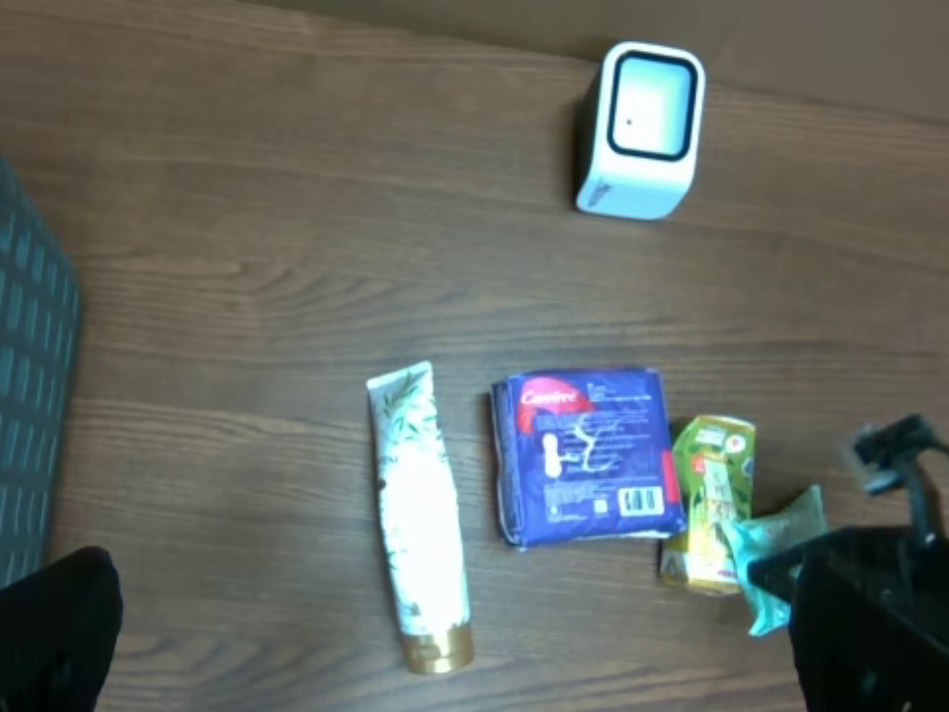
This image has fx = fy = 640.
- Need the left-right offset of the tissue pack at 586,487 wrt the fingertips. In mm, please.
- About 99 millimeters to the right, I think.
- I need the approach-axis distance from the fingertips to the tissue pack at 586,487. In mm, please.
- 299 millimeters or so.
